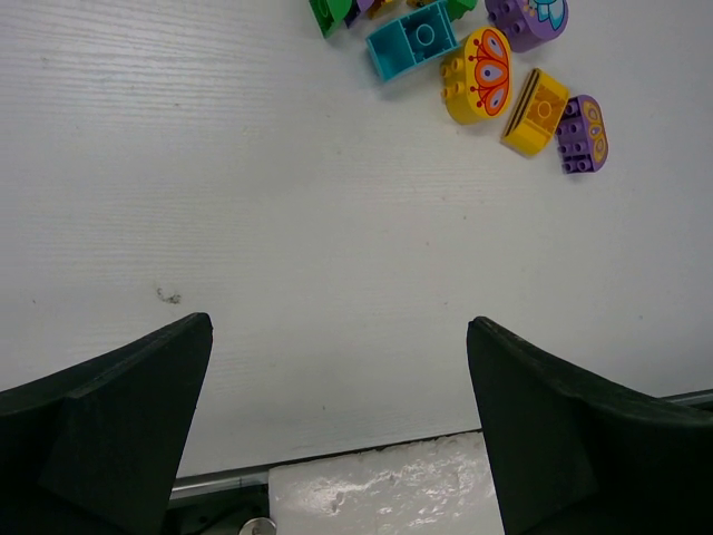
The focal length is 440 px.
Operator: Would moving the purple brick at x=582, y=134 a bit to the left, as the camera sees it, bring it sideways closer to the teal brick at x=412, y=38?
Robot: Yes.
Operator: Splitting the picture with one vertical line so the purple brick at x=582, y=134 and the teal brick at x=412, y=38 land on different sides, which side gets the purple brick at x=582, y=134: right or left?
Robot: Right.
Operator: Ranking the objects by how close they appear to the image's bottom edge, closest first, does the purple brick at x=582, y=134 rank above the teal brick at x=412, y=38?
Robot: Yes.
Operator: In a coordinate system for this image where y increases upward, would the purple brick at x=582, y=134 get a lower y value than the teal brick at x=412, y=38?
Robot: Yes.
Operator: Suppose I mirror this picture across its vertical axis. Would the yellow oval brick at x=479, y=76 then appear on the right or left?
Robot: Left.
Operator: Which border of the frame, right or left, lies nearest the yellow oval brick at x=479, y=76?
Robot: Right.
